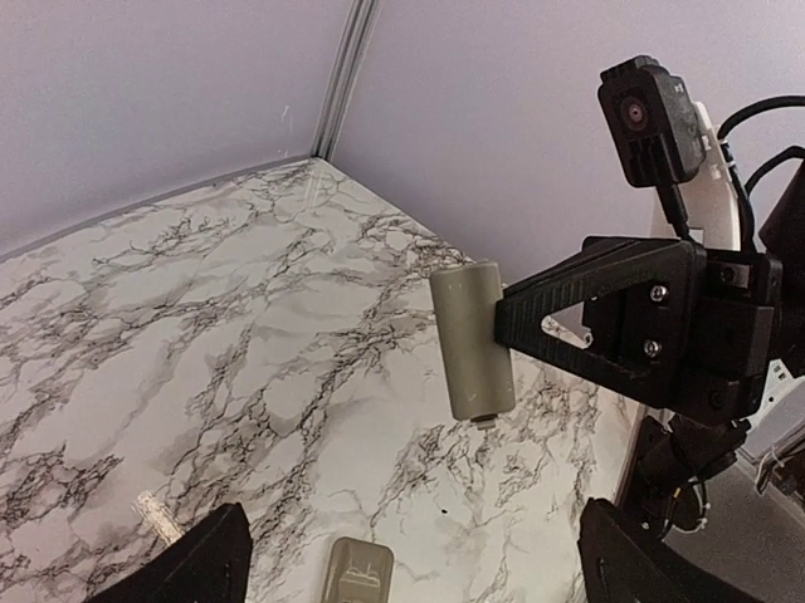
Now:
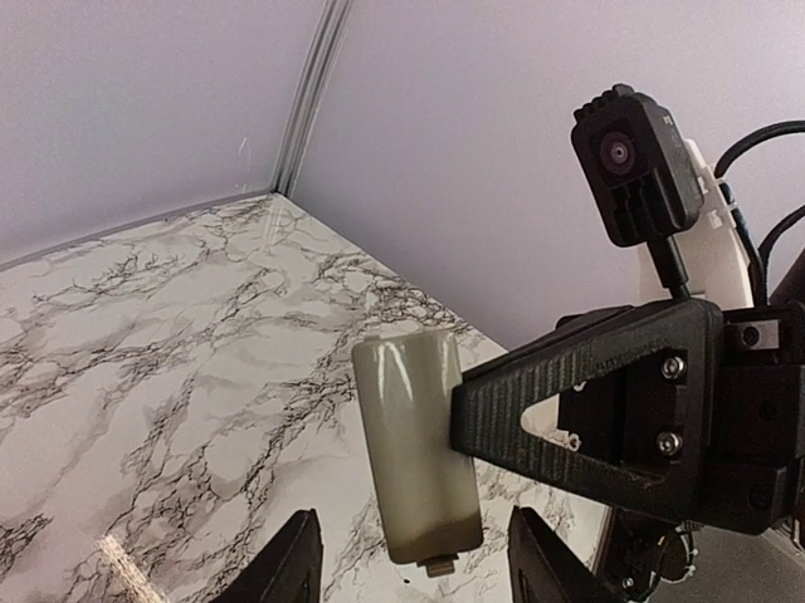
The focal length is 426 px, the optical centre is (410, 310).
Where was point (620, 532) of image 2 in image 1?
[638, 479]
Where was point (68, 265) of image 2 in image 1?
[124, 230]
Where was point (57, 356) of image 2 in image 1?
[120, 312]
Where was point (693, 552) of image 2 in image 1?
[706, 505]
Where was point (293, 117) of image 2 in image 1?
[332, 85]
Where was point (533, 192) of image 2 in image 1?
[564, 159]
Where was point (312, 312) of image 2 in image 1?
[357, 268]
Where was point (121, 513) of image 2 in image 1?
[187, 450]
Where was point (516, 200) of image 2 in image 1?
[547, 165]
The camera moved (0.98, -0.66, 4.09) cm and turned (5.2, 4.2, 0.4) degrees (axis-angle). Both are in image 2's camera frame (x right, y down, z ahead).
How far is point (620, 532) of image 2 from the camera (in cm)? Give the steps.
Match in image 1: (638, 479)
Lens distortion: too large to triangulate
Estimated depth ≈ 39.2 cm
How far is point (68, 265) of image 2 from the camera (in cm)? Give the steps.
Match in image 1: (124, 230)
Lens distortion: too large to triangulate
Estimated depth ≈ 40.1 cm
